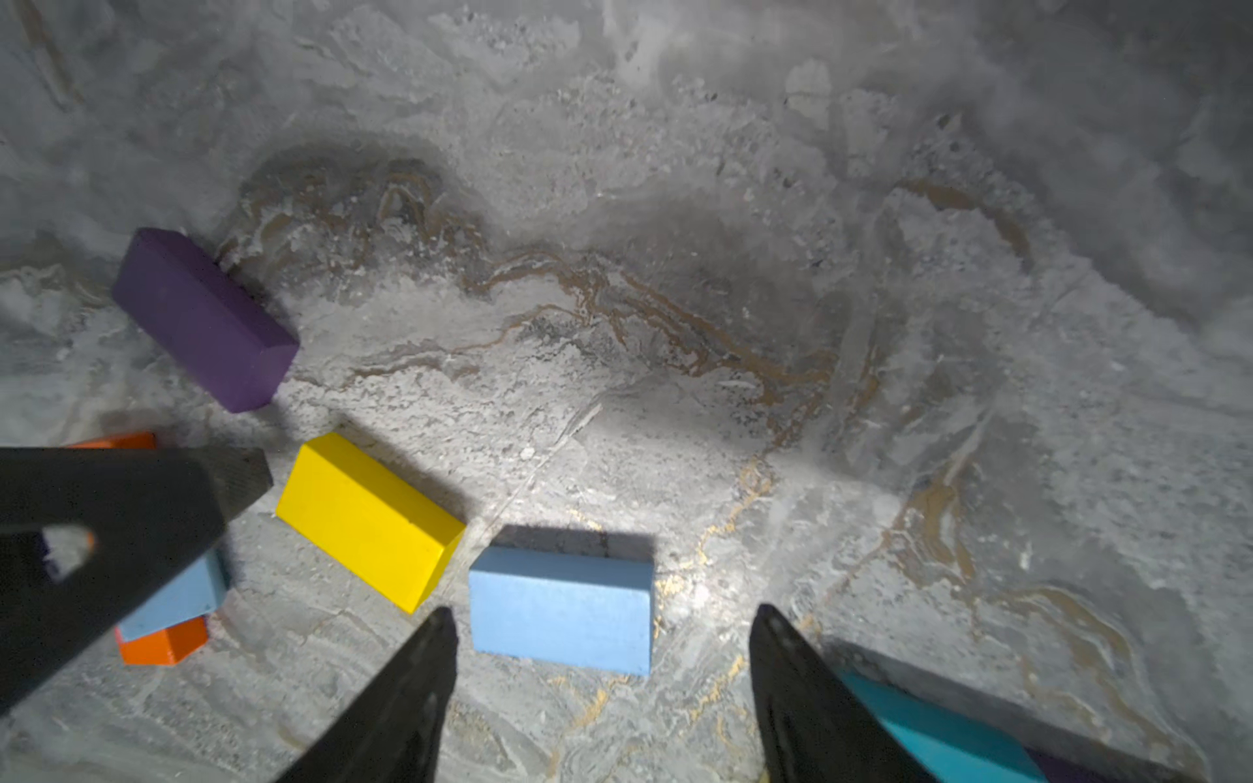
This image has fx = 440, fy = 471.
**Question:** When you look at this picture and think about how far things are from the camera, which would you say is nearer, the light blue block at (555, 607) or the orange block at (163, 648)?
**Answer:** The light blue block.

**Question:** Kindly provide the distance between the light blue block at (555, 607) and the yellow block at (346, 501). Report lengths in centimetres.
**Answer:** 7.7cm.

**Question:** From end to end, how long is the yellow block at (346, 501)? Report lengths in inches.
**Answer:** 2.4in.

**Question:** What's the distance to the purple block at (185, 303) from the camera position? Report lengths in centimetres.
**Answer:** 14.7cm.

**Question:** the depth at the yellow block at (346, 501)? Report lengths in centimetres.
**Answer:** 14.6cm.

